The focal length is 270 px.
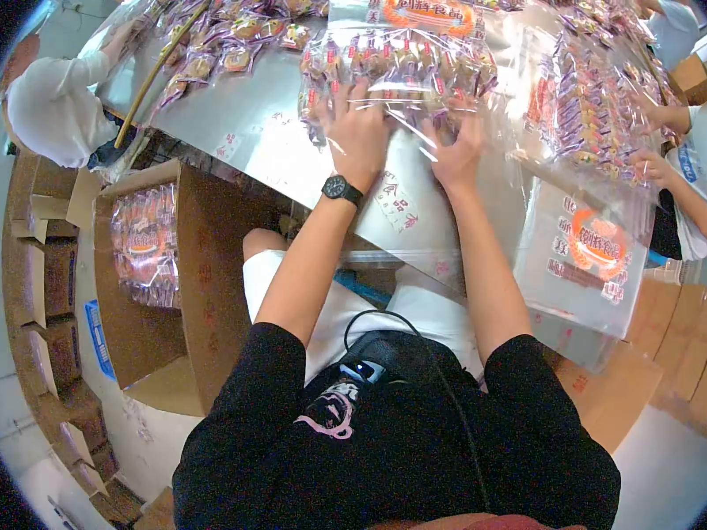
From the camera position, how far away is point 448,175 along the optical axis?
359 mm

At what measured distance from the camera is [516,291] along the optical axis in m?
0.301

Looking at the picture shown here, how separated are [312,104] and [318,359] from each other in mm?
428

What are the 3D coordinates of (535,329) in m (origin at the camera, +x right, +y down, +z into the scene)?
(0.334, 0.121, 0.411)

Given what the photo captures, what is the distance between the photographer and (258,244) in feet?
1.834

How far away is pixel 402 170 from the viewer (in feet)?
1.336

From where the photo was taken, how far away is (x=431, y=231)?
0.406 metres

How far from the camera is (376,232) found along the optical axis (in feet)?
1.374

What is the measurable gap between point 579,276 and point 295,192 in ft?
1.758

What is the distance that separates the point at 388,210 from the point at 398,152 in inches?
3.88

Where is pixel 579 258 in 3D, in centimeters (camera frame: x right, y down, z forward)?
(42.1, -1.1, 37.9)

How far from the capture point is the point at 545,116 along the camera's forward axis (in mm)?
373

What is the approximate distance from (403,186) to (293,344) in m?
0.282

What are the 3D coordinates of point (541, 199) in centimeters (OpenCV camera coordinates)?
(32.6, -11.5, 38.1)

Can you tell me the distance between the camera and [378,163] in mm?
382

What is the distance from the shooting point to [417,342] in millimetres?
465
